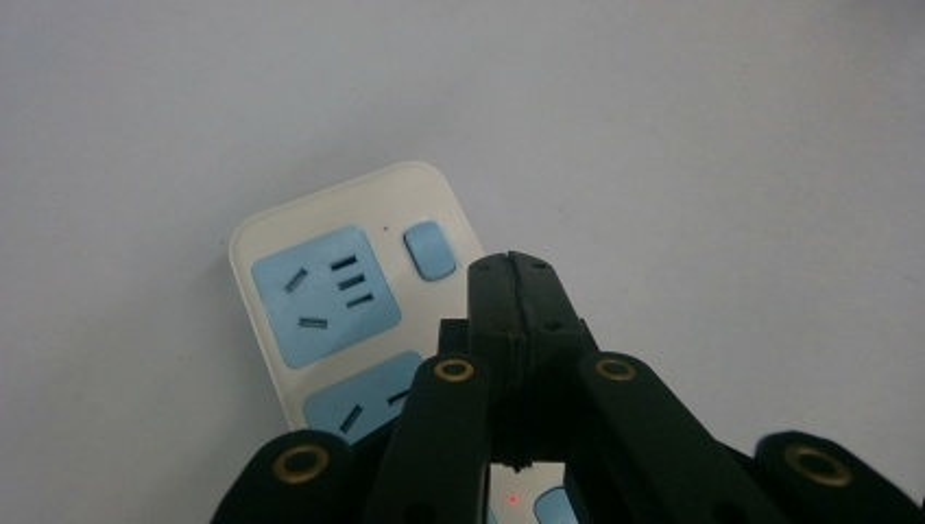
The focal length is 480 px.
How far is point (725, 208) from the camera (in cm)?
19.8
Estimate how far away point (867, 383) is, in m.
0.181
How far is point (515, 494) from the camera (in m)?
0.127
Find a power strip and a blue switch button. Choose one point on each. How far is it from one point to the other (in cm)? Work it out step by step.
Power strip: at (352, 258), depth ≈ 14.3 cm
Blue switch button: at (426, 239), depth ≈ 14.7 cm
Gap across the image ≈ 2.3 cm
Depth gap = 14.7 - 14.3 = 0.4 cm
Straight-line distance = √(gap across the image² + depth gap²) = √(2.3² + 0.4²) = 2.3 cm
